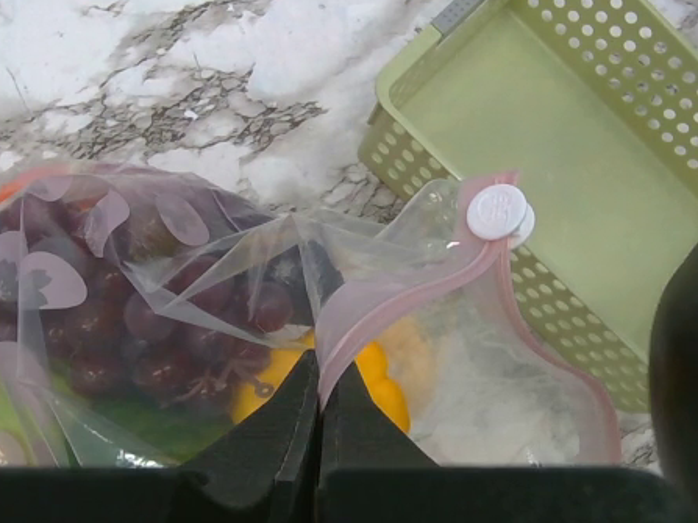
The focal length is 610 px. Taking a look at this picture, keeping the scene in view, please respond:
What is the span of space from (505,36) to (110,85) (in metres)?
0.297

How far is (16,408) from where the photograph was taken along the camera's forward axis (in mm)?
220

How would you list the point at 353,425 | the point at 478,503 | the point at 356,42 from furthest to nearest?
the point at 356,42 > the point at 353,425 > the point at 478,503

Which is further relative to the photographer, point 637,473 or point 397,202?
point 397,202

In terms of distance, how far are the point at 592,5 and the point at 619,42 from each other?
33 millimetres

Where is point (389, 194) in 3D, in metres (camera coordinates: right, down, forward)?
(0.028, -0.046, 0.428)

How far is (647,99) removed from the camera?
0.465 meters

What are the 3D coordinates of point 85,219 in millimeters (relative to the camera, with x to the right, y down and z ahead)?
(-100, -16, 233)

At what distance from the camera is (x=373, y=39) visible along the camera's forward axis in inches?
17.89

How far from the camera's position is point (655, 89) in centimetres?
45.6

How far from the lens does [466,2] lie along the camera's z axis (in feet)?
1.244

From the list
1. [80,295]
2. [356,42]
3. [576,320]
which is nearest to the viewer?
[80,295]

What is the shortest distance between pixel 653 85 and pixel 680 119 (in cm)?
3.4

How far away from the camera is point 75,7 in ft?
1.310

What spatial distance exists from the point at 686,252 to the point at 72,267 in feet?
1.483

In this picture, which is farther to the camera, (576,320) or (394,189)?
(394,189)

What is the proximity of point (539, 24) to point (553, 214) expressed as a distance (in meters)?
0.154

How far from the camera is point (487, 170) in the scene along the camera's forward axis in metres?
0.451

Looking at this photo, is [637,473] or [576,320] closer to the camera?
[637,473]

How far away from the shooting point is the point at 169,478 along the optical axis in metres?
0.034

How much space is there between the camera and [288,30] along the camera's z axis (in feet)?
1.435

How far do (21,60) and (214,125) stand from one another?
122 millimetres

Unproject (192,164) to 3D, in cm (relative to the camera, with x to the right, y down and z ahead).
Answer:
(-10.0, -6.2, 39.5)
